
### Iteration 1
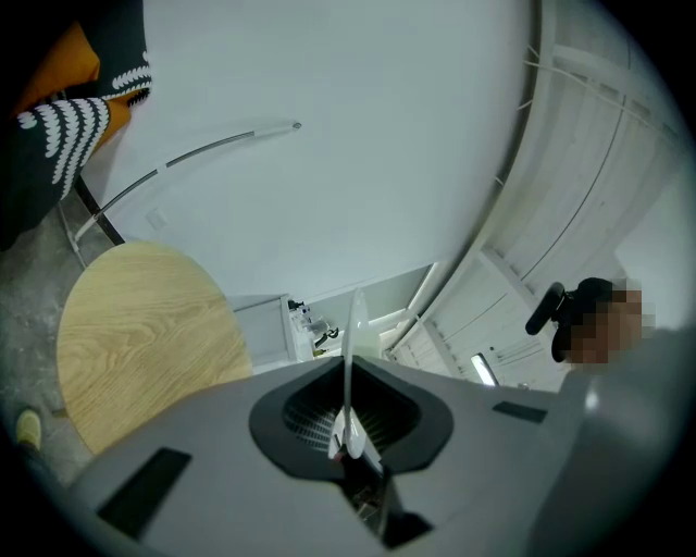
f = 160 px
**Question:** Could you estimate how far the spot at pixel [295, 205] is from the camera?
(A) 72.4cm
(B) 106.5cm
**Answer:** A

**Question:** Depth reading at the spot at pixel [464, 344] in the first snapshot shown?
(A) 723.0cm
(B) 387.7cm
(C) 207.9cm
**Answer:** C


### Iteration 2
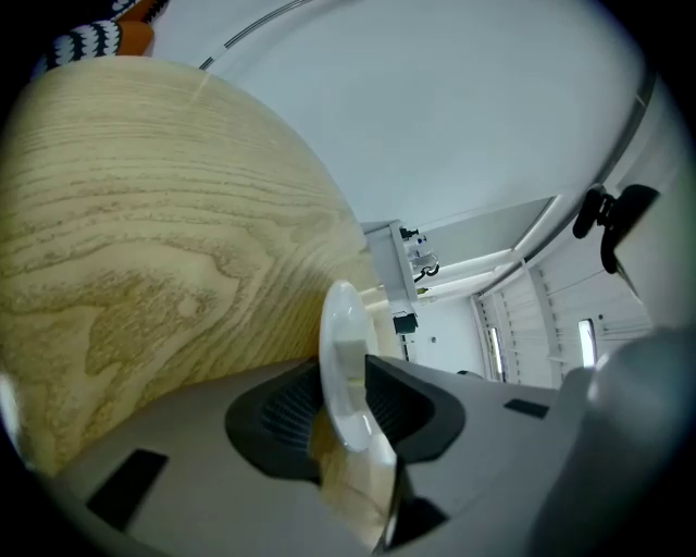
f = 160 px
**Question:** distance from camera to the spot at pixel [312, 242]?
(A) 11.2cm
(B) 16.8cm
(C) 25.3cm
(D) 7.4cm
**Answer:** B

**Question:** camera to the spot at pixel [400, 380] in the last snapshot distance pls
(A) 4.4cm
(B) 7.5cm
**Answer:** B

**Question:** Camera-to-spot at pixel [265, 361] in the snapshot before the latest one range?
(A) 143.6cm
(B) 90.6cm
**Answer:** B

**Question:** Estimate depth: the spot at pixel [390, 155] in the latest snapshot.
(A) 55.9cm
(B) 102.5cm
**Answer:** A

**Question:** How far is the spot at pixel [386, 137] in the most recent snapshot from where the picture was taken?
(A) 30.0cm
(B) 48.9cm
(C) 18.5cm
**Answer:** B

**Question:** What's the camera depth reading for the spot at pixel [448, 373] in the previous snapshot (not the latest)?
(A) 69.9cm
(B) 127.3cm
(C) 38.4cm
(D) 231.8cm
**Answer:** D

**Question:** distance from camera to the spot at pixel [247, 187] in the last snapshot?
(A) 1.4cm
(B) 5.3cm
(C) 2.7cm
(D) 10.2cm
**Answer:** D

